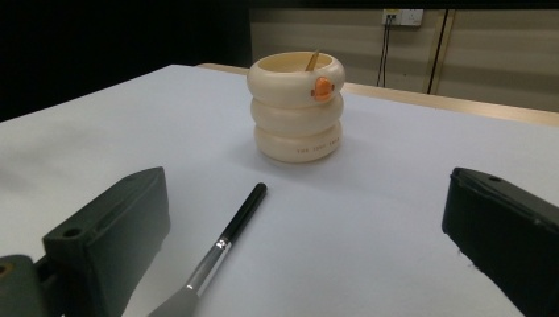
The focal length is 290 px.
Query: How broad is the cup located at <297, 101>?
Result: 9.7 cm
